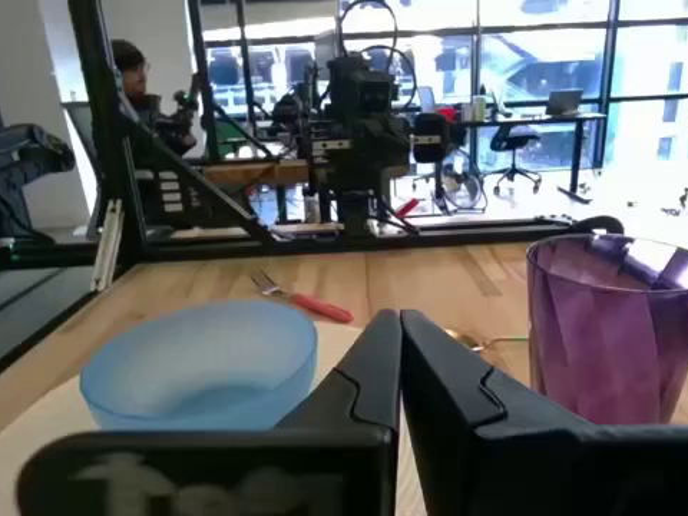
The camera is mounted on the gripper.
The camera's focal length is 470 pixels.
The fingertips would draw level with the blue bowl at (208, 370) after a forward move of 259 millimetres.
In the wrist camera view, aligning the jaws with the blue bowl takes a move of 149 millimetres to the left and 188 millimetres down.
From the fingertips, the nearer of the pink utensil handle and the purple cup is the purple cup.
